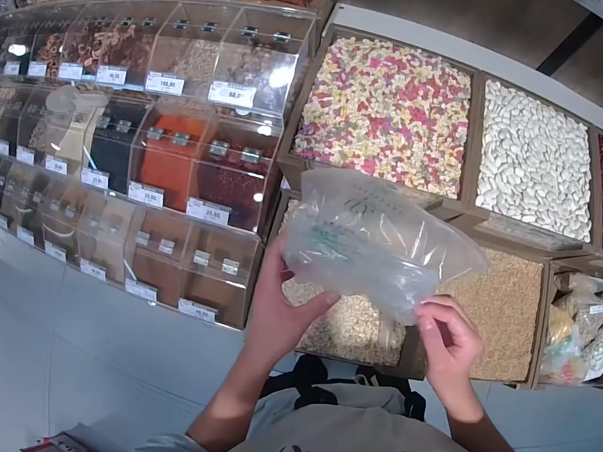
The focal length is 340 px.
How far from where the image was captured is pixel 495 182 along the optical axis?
1.824 ft

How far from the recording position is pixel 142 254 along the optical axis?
817 mm

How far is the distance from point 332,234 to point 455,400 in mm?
253

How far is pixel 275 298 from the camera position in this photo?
38.3 cm

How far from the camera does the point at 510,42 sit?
0.624 meters

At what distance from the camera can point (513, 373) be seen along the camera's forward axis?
656 millimetres

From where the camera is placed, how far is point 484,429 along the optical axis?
0.355m

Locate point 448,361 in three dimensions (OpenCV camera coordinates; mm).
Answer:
(159, 154, 337)

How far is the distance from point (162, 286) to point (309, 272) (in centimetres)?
58.5

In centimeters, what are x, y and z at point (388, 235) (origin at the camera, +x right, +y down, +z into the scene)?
(9.4, 1.0, 36.5)

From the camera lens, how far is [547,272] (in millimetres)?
700

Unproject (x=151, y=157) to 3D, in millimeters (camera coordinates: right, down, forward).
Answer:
(-369, -160, 769)

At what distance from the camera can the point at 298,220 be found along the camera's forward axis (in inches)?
14.47

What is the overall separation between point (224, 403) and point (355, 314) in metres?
0.372

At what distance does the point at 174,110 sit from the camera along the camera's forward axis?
2.439 feet
